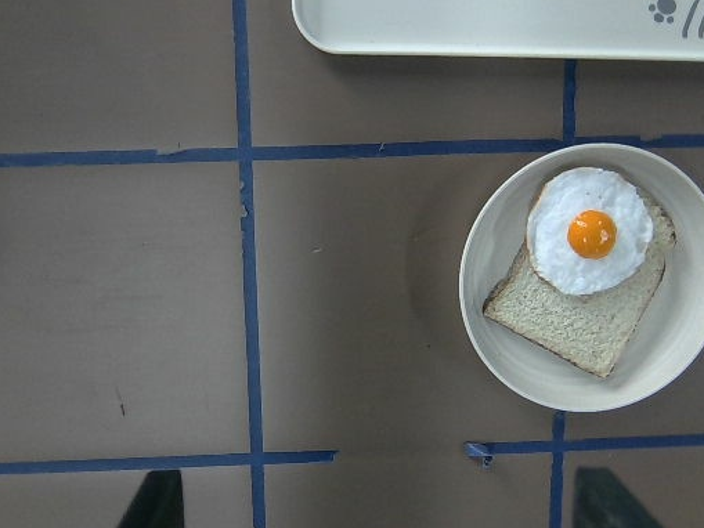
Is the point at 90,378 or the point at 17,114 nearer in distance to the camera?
the point at 17,114

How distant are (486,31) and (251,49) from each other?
0.17m

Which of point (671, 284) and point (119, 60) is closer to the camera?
point (119, 60)

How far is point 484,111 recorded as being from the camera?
47.9cm

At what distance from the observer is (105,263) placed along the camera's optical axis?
1.563ft

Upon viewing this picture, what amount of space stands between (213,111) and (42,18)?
13.7cm

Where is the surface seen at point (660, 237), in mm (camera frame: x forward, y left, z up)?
(486, -228, 20)

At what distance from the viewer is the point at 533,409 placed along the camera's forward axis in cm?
51.9

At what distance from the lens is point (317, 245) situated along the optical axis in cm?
48.6

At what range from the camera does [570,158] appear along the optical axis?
46.6cm

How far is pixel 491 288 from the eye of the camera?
488 mm

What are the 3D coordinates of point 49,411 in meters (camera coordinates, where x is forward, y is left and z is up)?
(0.492, 0.236, -0.115)

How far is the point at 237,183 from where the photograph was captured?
0.47 m

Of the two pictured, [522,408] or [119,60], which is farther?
[522,408]

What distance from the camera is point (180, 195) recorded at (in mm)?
473

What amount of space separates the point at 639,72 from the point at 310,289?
0.29m

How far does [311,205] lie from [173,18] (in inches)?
6.55

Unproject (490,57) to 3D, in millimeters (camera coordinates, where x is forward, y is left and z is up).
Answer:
(472, -101, 151)

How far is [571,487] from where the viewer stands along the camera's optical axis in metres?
0.53

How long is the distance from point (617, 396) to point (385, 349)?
0.589ft

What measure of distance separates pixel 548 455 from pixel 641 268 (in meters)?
0.17
